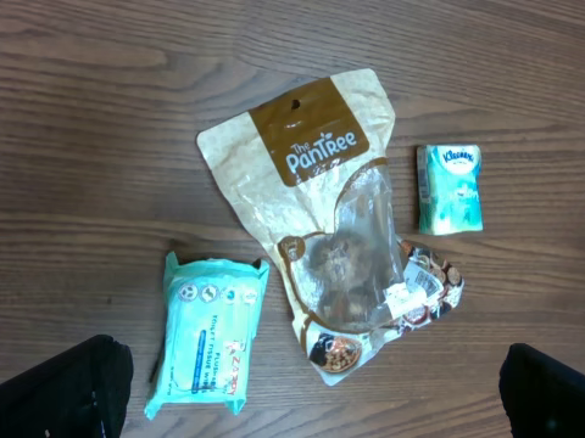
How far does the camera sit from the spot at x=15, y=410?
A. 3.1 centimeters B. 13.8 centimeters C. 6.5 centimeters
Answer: C
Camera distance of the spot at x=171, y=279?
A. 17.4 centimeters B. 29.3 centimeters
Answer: B
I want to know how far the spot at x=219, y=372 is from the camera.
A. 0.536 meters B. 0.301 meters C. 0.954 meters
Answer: B
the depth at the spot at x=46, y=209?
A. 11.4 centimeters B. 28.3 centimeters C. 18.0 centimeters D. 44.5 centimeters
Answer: B
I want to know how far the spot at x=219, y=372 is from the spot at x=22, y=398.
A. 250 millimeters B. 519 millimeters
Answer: A
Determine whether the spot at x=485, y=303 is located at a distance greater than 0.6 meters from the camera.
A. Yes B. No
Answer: B
